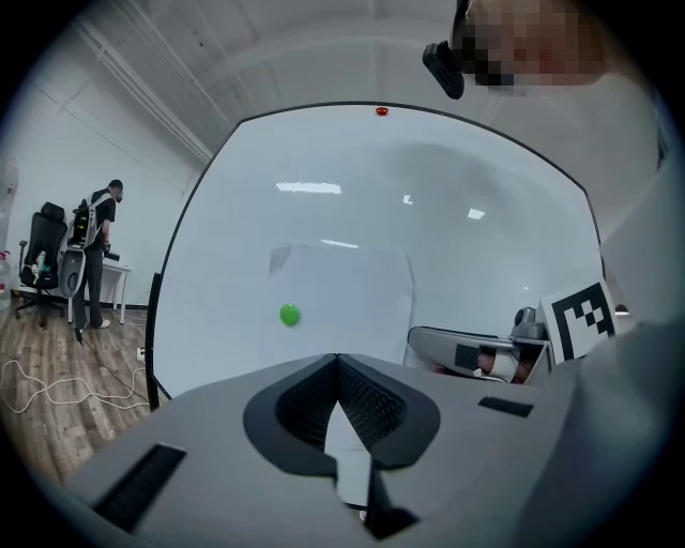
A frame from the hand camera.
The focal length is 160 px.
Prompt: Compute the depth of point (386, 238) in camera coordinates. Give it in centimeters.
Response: 22

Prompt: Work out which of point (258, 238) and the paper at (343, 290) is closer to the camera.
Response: paper at (343, 290)

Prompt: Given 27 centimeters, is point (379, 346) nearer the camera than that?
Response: Yes

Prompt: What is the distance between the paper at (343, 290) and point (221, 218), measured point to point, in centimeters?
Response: 30

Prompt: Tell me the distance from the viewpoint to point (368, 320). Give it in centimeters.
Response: 21

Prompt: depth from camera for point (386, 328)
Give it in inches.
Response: 8

